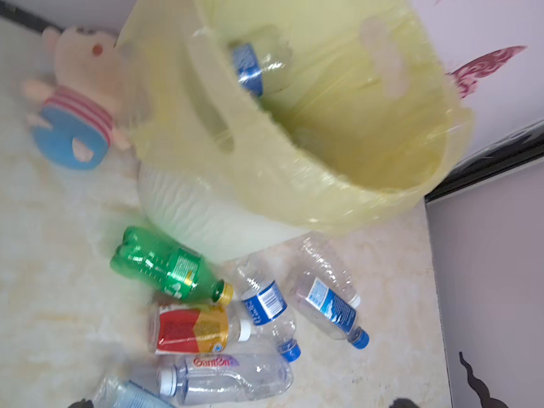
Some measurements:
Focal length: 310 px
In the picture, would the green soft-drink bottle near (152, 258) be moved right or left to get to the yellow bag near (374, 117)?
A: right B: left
A: right
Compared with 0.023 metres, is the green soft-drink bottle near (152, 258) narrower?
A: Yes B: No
B: No
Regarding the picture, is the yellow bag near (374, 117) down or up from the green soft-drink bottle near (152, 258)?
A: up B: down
A: up
